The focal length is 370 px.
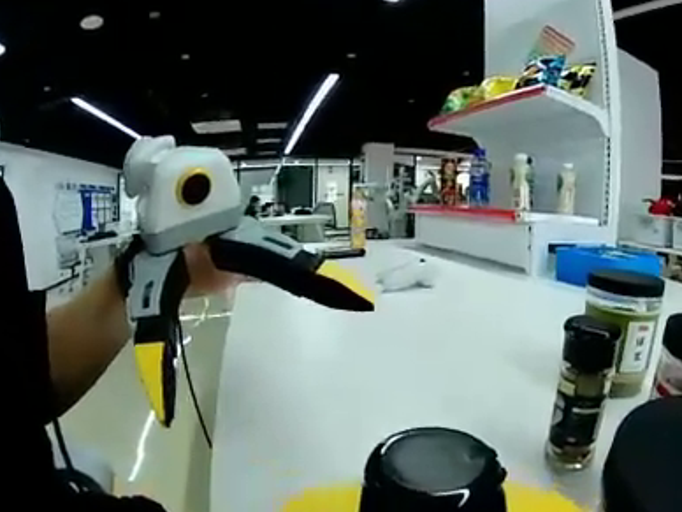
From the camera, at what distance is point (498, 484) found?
3.19 inches

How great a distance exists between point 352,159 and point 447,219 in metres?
5.363

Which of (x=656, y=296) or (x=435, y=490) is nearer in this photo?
(x=435, y=490)

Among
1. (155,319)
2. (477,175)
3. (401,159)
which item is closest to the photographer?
(155,319)

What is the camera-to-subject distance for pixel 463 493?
0.074m

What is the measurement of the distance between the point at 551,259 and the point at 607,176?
0.369 m

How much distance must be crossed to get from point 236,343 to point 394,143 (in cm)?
624.1

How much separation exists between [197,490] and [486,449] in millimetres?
1505

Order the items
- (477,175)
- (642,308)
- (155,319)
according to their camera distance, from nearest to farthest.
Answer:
(155,319) < (642,308) < (477,175)

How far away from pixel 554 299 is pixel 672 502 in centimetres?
69.9

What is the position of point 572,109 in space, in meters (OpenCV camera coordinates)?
(0.642, -0.461, 0.882)

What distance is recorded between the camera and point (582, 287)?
0.745 meters

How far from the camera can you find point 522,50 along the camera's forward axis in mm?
1254

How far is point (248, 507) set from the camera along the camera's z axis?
0.199 metres

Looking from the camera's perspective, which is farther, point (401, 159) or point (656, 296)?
point (401, 159)

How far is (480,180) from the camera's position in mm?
1154

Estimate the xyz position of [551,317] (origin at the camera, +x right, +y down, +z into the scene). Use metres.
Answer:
(0.348, 0.099, 0.542)

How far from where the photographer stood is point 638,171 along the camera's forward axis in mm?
2393

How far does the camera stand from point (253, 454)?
0.848ft

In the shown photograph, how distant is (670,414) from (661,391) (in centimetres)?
10.9

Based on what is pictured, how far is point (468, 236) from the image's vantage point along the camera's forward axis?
1175 mm

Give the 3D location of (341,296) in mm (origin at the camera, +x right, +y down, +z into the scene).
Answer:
(1, 28, 260)

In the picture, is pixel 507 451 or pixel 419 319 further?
pixel 419 319
